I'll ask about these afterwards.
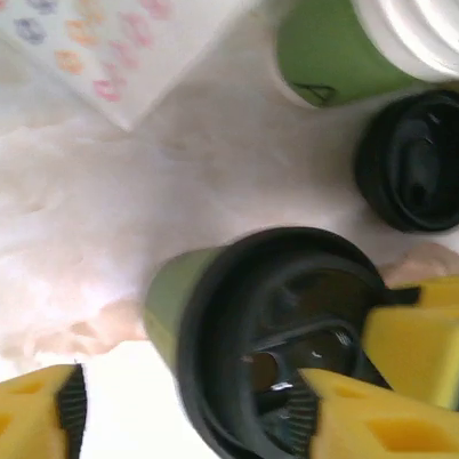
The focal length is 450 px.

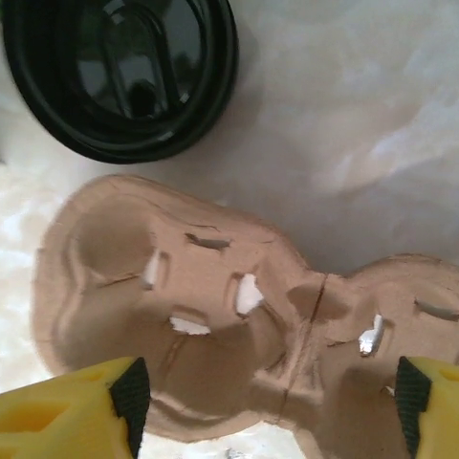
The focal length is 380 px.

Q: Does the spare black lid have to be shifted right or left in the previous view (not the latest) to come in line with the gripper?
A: Left.
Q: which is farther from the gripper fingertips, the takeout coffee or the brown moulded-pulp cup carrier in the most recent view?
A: The takeout coffee.
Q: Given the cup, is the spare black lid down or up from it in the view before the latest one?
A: Up.
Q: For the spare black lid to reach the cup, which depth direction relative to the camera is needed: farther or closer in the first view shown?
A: Closer.
